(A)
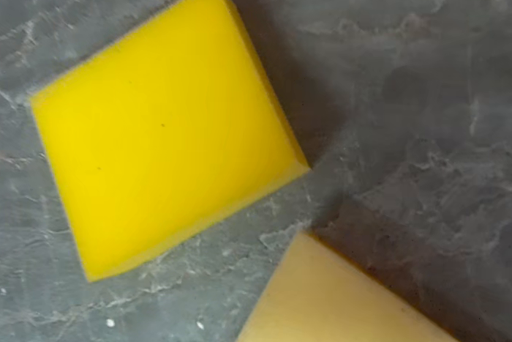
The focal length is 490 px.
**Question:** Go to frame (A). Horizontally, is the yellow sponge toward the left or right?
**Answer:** left

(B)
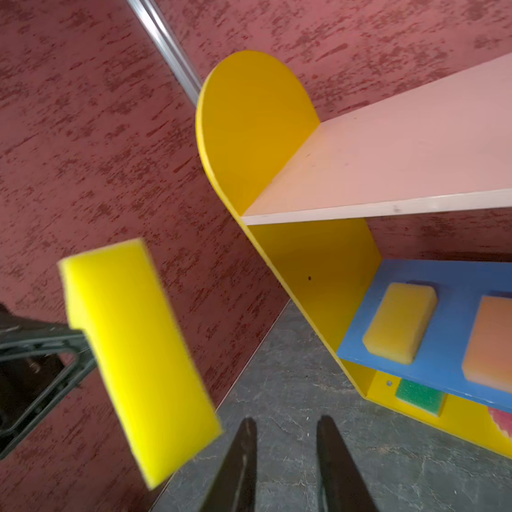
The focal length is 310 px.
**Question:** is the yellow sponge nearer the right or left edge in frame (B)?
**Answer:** left

